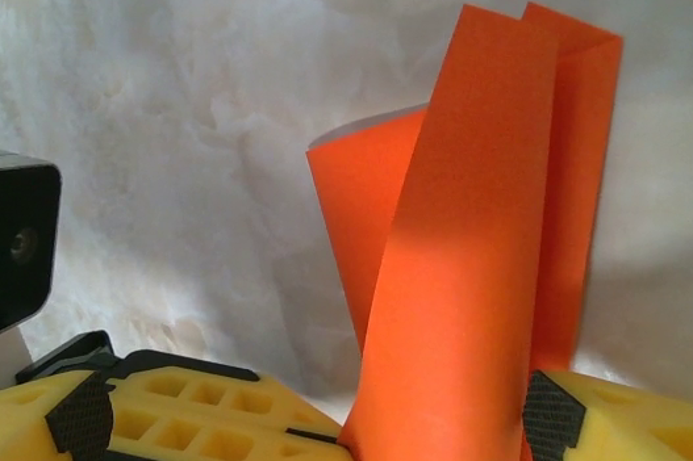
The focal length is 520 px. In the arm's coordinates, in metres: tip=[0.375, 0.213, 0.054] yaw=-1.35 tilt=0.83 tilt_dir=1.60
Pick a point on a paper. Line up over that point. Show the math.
Paper: pixel (474, 275)
Going straight down, the gripper lands at: (375, 361)
Gap right in the image: about 0.017 m
Gap up in the image: about 0.024 m
Image right, in the arm's axes = (cos(yaw), sin(yaw)) = (cos(-1.35), sin(-1.35)) = (0.219, -0.976)
Image up, in the arm's axes = (-sin(yaw), cos(yaw)) = (0.976, 0.219)
Move = gap right * image right + gap up * image up = 0.017 * (0.219, -0.976) + 0.024 * (0.976, 0.219) = (0.027, -0.011) m
Goal = tip + move = (0.375, 0.213) + (0.027, -0.011) = (0.402, 0.202) m
Distance to move = sqrt(0.027^2 + (-0.011)^2) = 0.029 m
Lined up before moving (within 0.02 m)? 0.029 >= 0.02, so no
